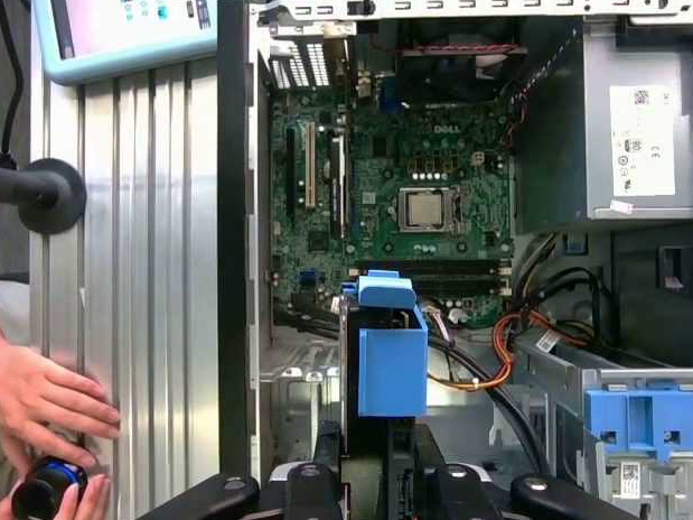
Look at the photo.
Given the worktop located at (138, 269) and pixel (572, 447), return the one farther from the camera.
The worktop located at (138, 269) is further away.

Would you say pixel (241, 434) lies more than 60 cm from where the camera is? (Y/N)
N.

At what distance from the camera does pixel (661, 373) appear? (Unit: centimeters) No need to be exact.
29 cm, roughly.

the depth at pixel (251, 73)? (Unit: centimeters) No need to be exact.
Maybe 31 cm.

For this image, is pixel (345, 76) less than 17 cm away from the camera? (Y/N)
N.

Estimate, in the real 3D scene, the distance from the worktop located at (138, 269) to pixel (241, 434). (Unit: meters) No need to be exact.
Looks like 0.26 m.

